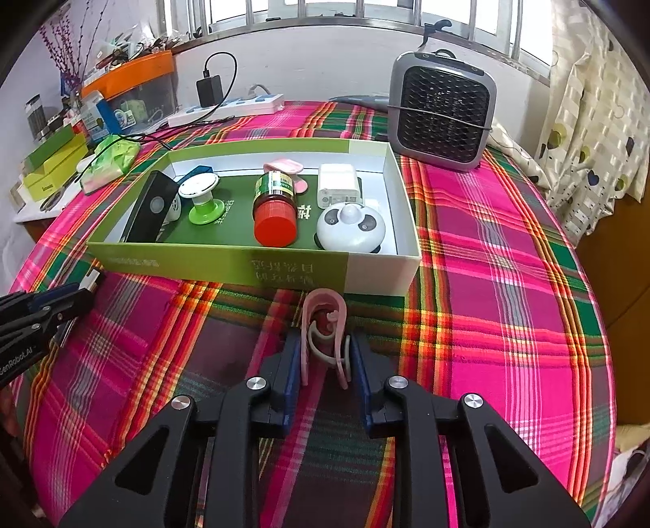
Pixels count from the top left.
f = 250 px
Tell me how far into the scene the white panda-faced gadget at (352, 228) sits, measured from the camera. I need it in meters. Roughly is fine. The camera sees the white panda-faced gadget at (352, 228) at a depth of 0.15 m.
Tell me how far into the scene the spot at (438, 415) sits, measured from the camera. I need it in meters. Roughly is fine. The camera sees the spot at (438, 415) at a depth of 0.06 m.
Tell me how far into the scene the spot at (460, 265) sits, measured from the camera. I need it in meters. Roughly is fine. The camera sees the spot at (460, 265) at a depth of 0.16 m.
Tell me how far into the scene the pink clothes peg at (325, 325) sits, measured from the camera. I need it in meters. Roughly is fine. The camera sees the pink clothes peg at (325, 325) at a depth of 0.12 m.
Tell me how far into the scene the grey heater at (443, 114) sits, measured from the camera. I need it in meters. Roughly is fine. The camera sees the grey heater at (443, 114) at a depth of 0.20 m.
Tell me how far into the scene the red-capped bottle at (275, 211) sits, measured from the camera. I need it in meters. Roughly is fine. The camera sees the red-capped bottle at (275, 211) at a depth of 0.15 m.
